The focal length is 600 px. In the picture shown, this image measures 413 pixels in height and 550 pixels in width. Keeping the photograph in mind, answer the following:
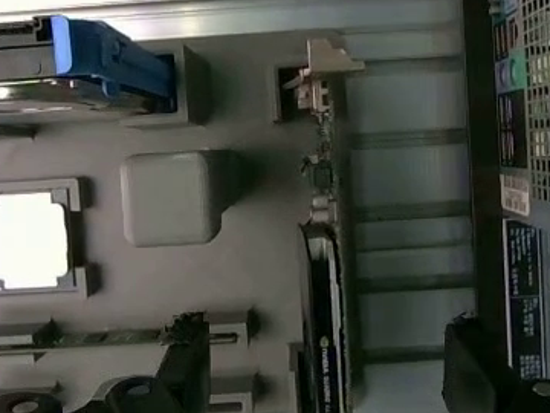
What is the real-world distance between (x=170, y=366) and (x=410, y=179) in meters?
0.23

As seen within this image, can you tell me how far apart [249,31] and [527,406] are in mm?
263

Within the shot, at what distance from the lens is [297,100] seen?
0.945 feet

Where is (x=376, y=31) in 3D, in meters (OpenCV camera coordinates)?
(0.055, -0.095, 0.319)

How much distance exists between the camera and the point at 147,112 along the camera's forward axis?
0.29 metres

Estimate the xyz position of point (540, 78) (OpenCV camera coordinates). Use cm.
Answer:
(11.3, -5.4, 24.9)

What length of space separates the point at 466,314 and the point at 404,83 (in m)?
0.13

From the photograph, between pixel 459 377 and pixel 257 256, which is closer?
pixel 459 377

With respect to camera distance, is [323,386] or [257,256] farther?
[257,256]

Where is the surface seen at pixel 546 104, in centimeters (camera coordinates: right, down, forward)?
(11.3, -4.2, 24.5)

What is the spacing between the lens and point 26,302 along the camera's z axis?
0.33 metres

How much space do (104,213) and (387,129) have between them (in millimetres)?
161

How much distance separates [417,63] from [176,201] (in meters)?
0.19

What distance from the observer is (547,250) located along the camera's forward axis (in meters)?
0.30

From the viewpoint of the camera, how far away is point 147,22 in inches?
12.87

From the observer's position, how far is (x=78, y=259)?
0.33 metres

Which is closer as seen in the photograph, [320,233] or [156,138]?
[320,233]

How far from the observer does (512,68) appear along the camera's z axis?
27.7cm

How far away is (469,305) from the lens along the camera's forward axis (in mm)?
332

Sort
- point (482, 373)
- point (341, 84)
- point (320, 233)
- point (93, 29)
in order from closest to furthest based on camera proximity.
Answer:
1. point (482, 373)
2. point (93, 29)
3. point (320, 233)
4. point (341, 84)

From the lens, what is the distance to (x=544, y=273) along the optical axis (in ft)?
1.02

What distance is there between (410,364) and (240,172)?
5.59 inches

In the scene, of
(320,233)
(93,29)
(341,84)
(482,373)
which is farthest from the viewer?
(341,84)
